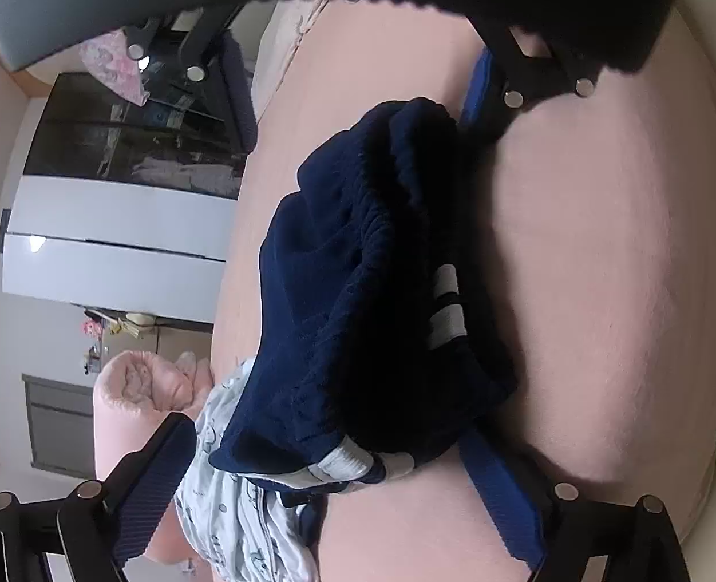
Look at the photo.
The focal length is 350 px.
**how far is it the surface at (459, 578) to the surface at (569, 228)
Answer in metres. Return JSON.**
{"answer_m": 0.109}

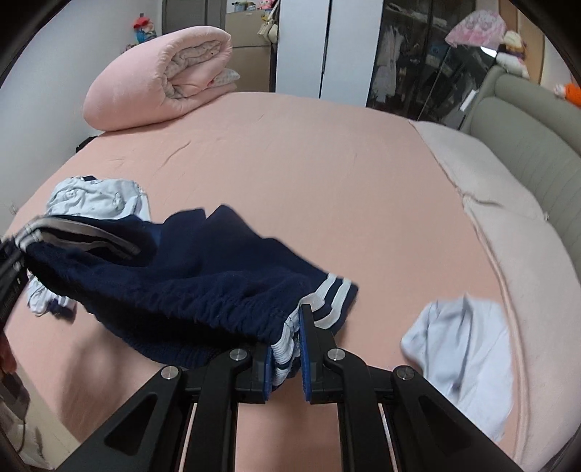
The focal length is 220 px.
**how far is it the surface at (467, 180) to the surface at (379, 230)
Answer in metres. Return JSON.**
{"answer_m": 0.394}

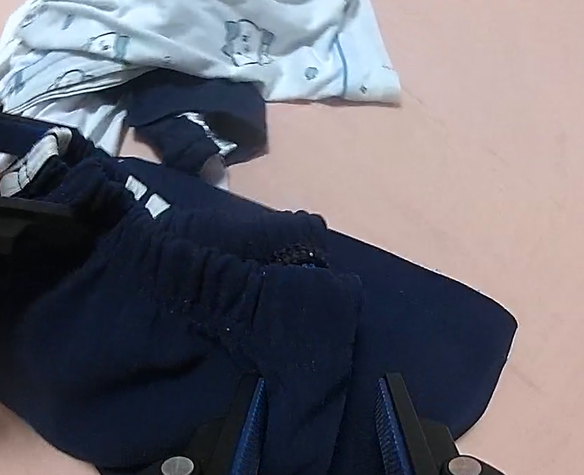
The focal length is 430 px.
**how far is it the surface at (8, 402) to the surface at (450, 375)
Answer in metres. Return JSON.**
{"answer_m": 0.188}

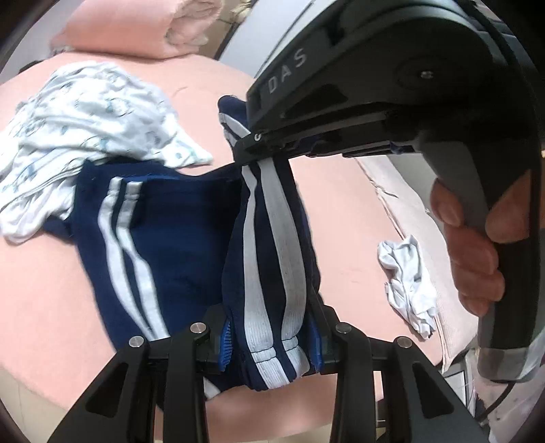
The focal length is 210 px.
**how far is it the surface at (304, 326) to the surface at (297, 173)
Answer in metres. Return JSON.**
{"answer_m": 0.339}

